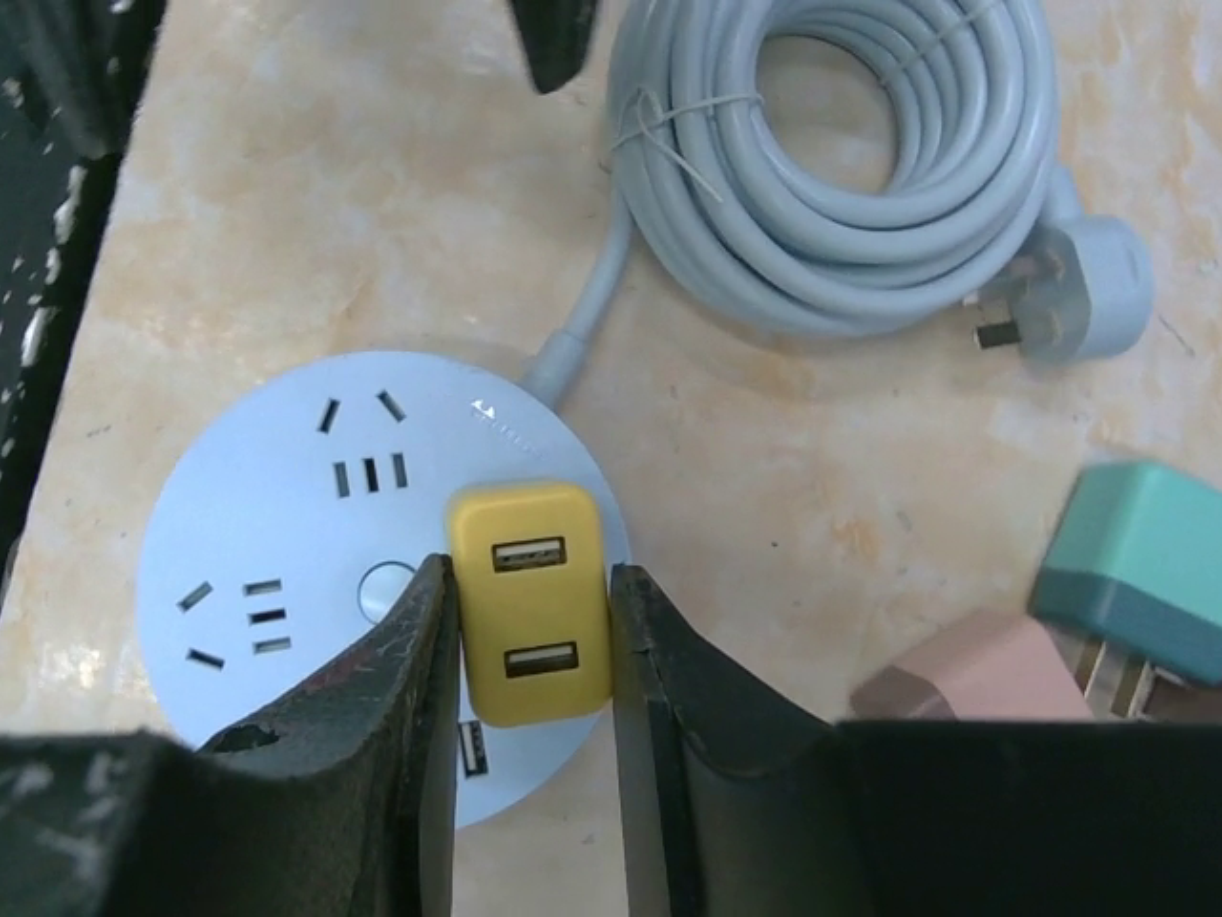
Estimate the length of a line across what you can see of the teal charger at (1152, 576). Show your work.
True span ≈ 4.6 cm
Opposite edges: (1123, 648), (1192, 479)
Span in the image = √((1192 - 1123)² + (648 - 479)²) = 183 px
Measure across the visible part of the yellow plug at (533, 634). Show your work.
True span ≈ 3.9 cm
Opposite edges: (521, 486), (541, 720)
Span in the image = √((541 - 521)² + (720 - 486)²) = 235 px
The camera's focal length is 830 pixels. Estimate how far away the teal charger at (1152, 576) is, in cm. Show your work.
Depth = focal length · true span / span in the image = 830 · 4.6 / 183 = 20.9 cm
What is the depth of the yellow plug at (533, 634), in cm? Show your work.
Depth = focal length · true span / span in the image = 830 · 3.9 / 235 = 13.8 cm
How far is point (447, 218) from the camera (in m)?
0.214
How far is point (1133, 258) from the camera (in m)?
0.196
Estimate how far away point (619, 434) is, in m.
0.216
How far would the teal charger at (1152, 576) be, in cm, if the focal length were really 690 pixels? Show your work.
Depth = focal length · true span / span in the image = 690 · 4.6 / 183 = 17.3 cm
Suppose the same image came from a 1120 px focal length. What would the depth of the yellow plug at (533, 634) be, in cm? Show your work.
Depth = focal length · true span / span in the image = 1120 · 3.9 / 235 = 18.6 cm
